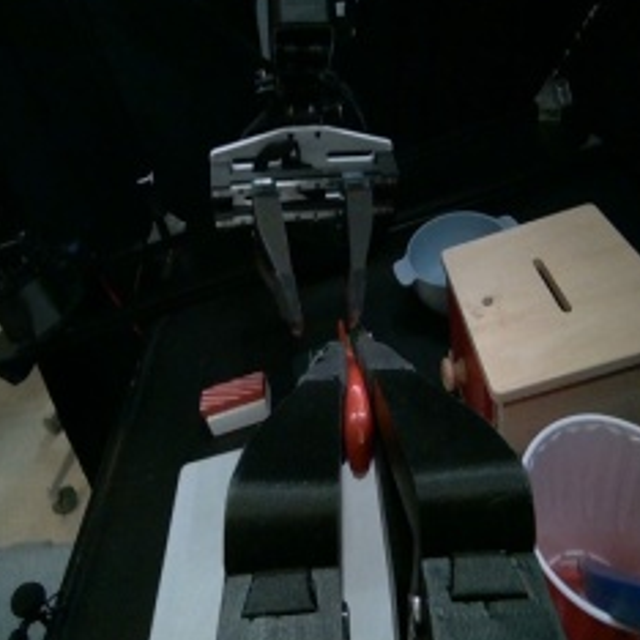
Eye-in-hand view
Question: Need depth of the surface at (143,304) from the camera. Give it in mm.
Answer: About 714 mm.

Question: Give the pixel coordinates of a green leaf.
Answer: I don't see the green leaf anywhere in the frame.

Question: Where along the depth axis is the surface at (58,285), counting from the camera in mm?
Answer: About 647 mm.

